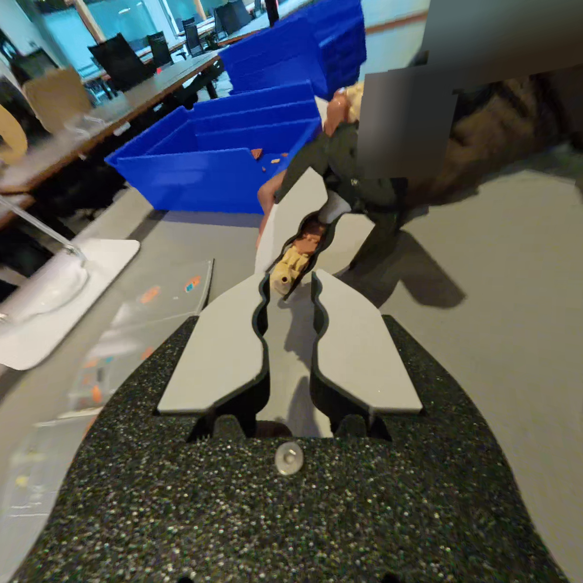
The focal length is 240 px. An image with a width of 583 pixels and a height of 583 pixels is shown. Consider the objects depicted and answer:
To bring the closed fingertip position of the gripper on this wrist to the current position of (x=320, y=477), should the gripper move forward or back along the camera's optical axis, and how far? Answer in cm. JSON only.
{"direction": "back", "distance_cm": 9.7}

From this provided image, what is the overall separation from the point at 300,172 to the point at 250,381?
16.0 cm

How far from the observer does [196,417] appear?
62mm

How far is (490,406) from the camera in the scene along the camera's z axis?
0.547 feet

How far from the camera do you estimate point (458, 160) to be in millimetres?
270

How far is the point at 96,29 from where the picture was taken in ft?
14.882

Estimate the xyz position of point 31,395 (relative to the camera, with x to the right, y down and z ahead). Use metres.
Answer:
(-0.290, 0.116, 0.273)

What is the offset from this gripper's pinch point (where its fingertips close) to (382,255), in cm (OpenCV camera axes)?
(10.1, -3.0, 12.5)

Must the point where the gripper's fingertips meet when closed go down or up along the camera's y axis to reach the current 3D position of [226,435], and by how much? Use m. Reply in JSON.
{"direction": "down", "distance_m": 0.043}

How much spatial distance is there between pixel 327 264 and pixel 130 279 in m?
0.316

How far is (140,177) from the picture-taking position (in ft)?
1.301

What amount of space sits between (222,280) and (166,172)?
0.198 meters

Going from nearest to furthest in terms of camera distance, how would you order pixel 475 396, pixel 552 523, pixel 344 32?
pixel 552 523
pixel 475 396
pixel 344 32

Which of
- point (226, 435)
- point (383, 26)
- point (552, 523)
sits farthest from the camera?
point (383, 26)

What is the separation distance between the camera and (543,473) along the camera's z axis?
5.58 inches

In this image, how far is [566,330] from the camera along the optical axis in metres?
0.183

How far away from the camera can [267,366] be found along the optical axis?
75 millimetres

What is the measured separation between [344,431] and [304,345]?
172 millimetres

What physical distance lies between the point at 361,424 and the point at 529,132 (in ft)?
1.251

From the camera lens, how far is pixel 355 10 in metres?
0.563

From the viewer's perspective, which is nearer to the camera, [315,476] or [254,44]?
[315,476]

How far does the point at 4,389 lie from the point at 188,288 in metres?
0.240

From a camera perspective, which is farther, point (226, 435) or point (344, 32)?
point (344, 32)

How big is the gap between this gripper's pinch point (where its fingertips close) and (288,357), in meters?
0.107

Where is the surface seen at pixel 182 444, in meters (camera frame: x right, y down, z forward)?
(-0.025, 0.035, 0.056)

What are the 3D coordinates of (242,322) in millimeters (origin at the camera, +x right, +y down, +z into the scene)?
(-18, 12, 91)

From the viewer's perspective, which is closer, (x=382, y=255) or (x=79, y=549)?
(x=79, y=549)
